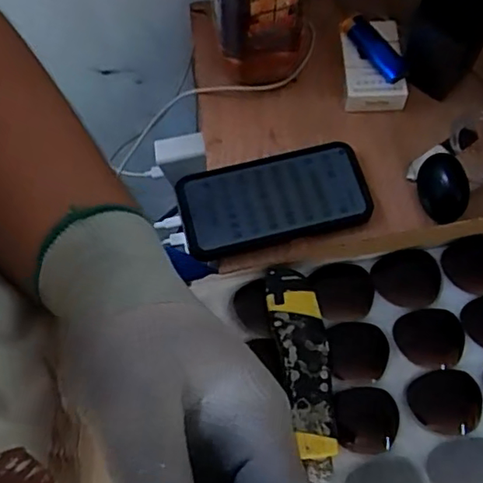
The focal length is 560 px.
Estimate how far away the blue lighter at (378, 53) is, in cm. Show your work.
Edge pixels: (346, 19), (402, 79)
Actual size parallel to the image plane ≈ 7.9 cm
Apparent size = √((402 - 346)² + (79 - 19)²) = 82 px
Distance = focal length · actual size / apparent size = 560 · 7.9 / 82 = 54.0 cm
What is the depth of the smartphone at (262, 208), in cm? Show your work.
Edge pixels: (182, 222), (366, 180)
Actual size parallel to the image plane ≈ 16.9 cm
Apparent size = √((366 - 182)² + (222 - 180)²) = 189 px
Distance = focal length · actual size / apparent size = 560 · 16.9 / 189 = 50.1 cm
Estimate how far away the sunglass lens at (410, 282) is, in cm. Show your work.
Edge pixels: (371, 279), (441, 279)
Actual size parallel to the image plane ≈ 5.8 cm
Apparent size = 441 - 371 = 70 px
Distance = focal length · actual size / apparent size = 560 · 5.8 / 70 = 46.4 cm
